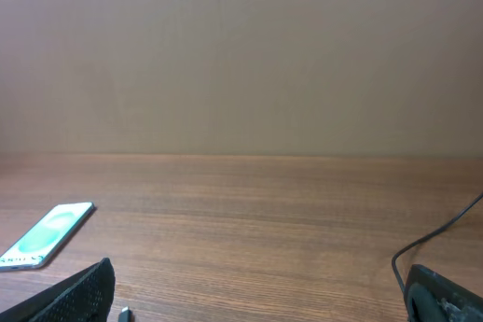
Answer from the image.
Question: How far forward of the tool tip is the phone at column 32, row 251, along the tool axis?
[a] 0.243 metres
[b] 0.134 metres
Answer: [a]

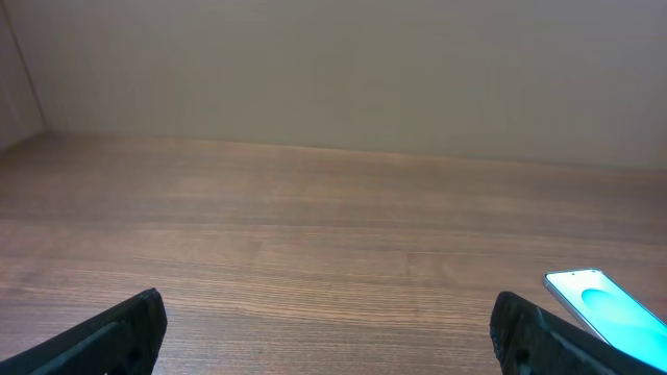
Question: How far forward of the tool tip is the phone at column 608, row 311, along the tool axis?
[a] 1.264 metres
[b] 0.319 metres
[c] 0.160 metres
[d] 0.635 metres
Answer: [c]

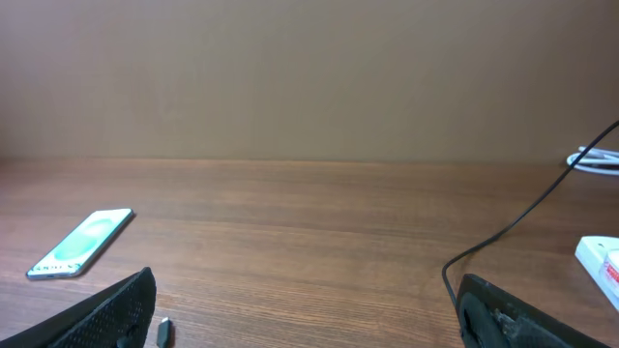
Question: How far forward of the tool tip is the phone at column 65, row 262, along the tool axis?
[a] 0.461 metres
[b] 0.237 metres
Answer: [b]

